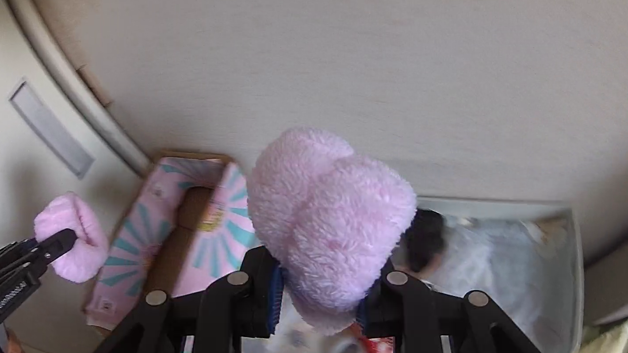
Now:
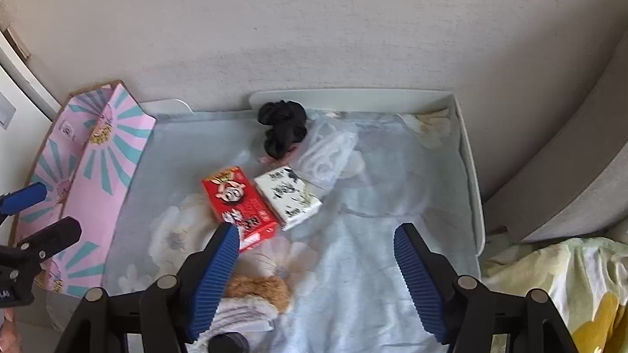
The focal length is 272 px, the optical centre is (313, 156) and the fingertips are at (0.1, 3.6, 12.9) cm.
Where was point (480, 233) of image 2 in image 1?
[576, 339]
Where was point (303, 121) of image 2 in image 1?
[441, 230]
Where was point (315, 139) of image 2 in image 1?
[452, 251]
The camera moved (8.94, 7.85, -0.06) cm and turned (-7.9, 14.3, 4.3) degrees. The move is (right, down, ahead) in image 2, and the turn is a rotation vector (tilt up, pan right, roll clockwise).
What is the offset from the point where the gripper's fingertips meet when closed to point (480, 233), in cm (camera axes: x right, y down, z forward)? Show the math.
Same point in image 1: (576, 339)
Lens distortion: too large to triangulate
Depth ~ 21.3 cm
Right of the camera ~ 15.7 cm
Down from the camera ~ 7.3 cm
From the fingertips = (right, down, depth) - fingertips = (15.7, 7.3, 21.3) - (0.1, 3.6, 12.9) = (15.6, 3.7, 8.4) cm
Would the fingertips close on that exact spot? no
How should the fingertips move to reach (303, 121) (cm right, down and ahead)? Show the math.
Same point in image 1: (441, 230)
Lens distortion: too large to triangulate
Depth ~ 31.7 cm
Right of the camera = (x - centre x) * depth / focal length = (303 - 313) * 31.7 / 272 = -1.2 cm
Down from the camera = (y - centre y) * depth / focal length = (121 - 156) * 31.7 / 272 = -4.1 cm
From the fingertips = (right, down, depth) - fingertips = (-1.2, -4.1, 31.7) - (0.1, 3.6, 12.9) = (-1.3, -7.7, 18.8) cm
Would the fingertips close on that exact spot? no
